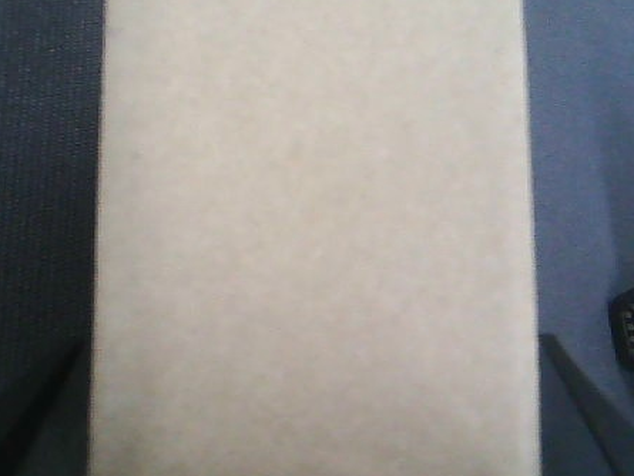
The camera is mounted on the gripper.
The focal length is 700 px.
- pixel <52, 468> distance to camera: 7.6 cm.
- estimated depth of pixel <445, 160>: 7.4 cm.
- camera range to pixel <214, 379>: 7.2 cm.
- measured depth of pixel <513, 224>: 7.4 cm.
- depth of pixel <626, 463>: 7.5 cm.
